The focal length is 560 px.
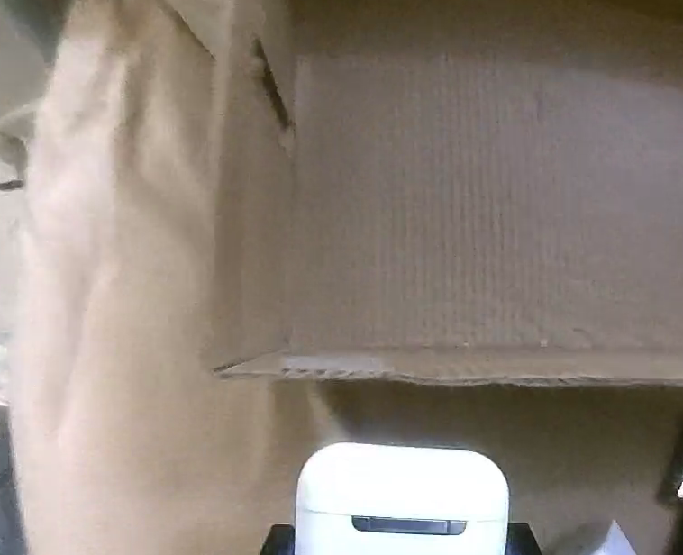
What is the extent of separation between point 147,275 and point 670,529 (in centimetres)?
25.8

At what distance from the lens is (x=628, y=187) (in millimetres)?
227

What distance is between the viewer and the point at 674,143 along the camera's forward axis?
229 millimetres

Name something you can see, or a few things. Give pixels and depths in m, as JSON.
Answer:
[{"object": "open cardboard box", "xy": [586, 370], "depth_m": 0.134}]

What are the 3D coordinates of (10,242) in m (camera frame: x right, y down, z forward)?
(-0.599, -0.091, 0.883)

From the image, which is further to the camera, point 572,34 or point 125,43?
point 125,43

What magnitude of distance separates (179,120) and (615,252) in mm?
229

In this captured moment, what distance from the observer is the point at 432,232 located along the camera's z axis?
0.747 feet

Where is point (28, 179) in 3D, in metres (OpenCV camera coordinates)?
(-0.191, -0.068, 0.301)

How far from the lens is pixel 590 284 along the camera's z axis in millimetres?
220

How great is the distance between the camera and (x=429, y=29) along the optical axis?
0.790 ft

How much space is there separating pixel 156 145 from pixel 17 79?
671 millimetres

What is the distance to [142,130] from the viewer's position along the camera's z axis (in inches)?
11.45

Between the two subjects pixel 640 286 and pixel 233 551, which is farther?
pixel 640 286

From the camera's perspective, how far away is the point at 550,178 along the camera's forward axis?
0.751 feet

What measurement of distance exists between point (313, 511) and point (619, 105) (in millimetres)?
230

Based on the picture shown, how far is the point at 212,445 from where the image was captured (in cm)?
21.4
